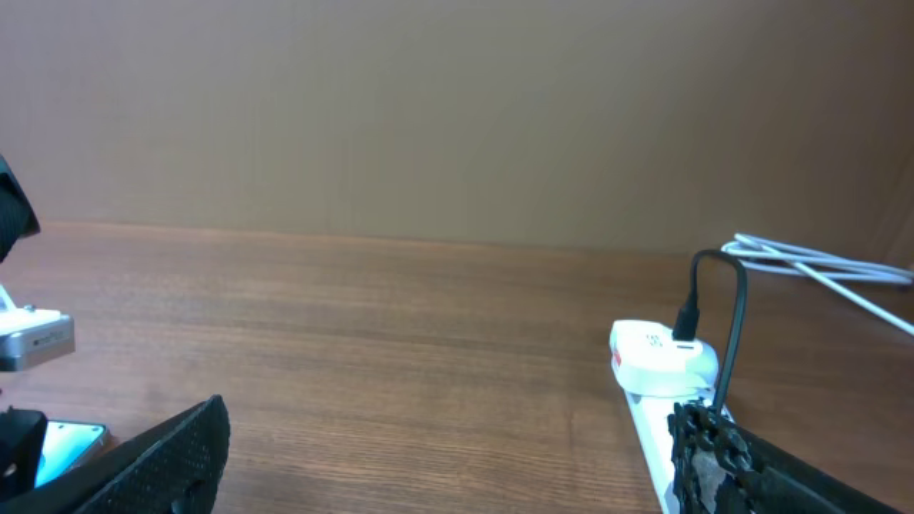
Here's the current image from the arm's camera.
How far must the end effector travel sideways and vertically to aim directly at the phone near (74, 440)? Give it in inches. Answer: 10.0 inches left, 6.7 inches down
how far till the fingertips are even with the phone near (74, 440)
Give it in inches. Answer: 6.1 inches
